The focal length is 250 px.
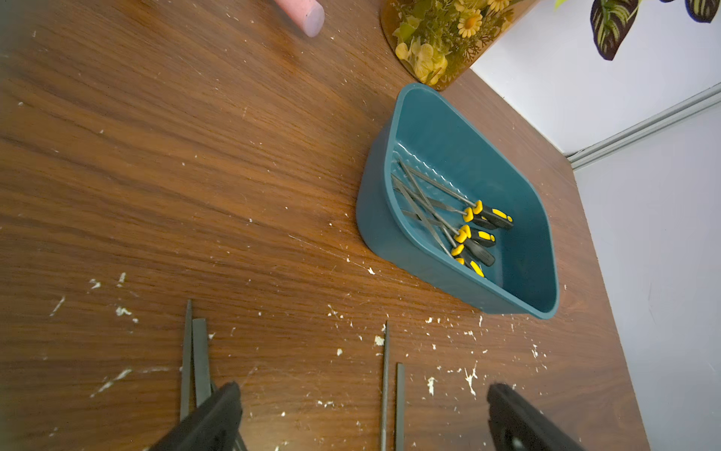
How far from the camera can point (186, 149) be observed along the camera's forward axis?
6.96 inches

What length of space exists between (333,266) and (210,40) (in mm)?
203

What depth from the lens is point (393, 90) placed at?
32.8 cm

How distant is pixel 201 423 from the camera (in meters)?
0.075

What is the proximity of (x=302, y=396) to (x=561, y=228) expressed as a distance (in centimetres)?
59.1

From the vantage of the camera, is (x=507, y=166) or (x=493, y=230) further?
(x=493, y=230)

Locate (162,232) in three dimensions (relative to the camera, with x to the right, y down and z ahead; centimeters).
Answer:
(-12.3, -0.8, 15.7)

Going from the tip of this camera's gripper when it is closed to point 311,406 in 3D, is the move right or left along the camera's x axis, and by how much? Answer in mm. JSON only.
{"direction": "left", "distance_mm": 34}

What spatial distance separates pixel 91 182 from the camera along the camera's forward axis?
5.72 inches

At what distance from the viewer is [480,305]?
0.910 feet

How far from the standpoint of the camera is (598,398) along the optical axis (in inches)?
16.43

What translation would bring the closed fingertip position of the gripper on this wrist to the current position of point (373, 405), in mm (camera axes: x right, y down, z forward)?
(10, 67, 105)

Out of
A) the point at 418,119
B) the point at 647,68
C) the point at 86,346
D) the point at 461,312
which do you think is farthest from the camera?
the point at 647,68

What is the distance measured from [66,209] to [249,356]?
0.411ft

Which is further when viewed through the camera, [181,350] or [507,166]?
[507,166]

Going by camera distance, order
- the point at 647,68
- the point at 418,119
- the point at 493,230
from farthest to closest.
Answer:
1. the point at 647,68
2. the point at 493,230
3. the point at 418,119

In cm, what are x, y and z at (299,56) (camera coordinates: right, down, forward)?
(-6.2, -17.9, 25.7)

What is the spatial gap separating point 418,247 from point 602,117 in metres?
0.718

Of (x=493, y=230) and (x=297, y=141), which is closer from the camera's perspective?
(x=297, y=141)

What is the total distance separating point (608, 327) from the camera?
0.529 metres

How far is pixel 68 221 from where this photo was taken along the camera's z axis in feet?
0.446

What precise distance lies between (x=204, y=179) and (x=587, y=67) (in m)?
0.697

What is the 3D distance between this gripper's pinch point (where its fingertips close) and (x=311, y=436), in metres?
0.108

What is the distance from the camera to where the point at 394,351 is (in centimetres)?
22.4

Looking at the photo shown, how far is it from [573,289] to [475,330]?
0.330 metres

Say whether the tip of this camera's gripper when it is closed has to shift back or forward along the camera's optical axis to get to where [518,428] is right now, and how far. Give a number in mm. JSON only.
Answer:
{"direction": "back", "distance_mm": 22}

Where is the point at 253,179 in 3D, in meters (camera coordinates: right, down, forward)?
(-0.084, -0.048, 0.197)
